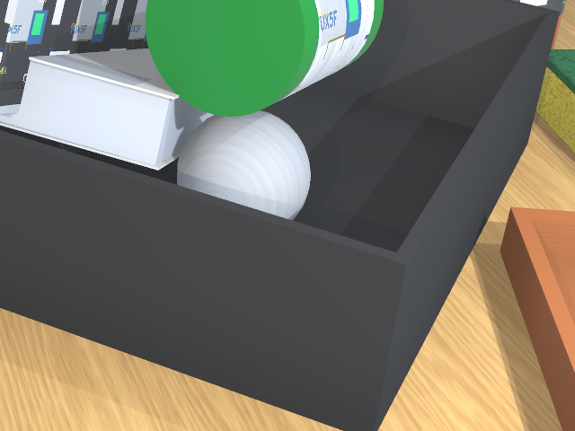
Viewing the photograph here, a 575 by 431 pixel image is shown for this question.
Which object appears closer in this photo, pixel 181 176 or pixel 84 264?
pixel 84 264

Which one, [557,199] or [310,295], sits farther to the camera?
[557,199]

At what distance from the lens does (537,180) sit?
579 millimetres

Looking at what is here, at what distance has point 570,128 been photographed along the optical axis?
0.609 meters

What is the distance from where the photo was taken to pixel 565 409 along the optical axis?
1.368ft

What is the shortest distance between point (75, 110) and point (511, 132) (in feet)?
0.654

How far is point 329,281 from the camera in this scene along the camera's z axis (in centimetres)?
37.8

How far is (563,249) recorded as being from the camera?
510 millimetres

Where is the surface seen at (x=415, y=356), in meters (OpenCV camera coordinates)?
(0.049, 0.054, 0.444)

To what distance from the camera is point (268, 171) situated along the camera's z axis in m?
0.463

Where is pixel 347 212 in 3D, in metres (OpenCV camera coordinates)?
(0.027, -0.001, 0.527)

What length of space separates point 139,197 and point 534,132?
0.983ft

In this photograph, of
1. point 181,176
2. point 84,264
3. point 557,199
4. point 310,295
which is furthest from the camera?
point 557,199

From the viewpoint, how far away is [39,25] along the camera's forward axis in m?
0.457

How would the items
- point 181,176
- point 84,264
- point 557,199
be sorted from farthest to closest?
point 557,199
point 181,176
point 84,264

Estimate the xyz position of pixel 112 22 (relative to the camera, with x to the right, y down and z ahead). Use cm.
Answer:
(-7.8, -8.6, 51.3)

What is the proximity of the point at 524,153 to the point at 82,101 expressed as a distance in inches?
9.90

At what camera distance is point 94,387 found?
1.350ft

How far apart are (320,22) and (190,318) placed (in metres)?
0.125

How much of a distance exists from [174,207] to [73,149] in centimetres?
15.9

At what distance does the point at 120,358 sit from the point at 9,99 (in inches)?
4.49

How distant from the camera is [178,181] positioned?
0.482 metres
